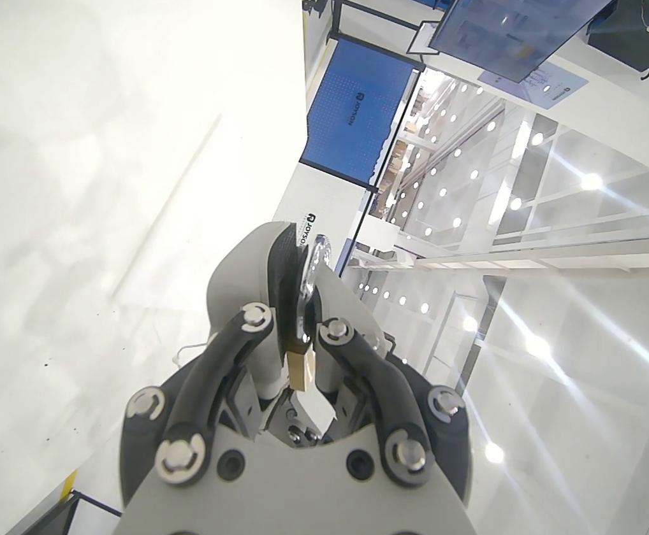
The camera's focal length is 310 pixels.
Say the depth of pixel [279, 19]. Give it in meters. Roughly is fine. 0.30 meters
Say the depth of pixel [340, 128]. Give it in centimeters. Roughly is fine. 328 centimeters
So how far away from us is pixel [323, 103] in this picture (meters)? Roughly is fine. 3.27 meters
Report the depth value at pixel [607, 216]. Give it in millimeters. 3893 millimeters
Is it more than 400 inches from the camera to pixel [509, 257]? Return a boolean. False
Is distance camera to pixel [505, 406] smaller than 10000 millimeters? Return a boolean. True
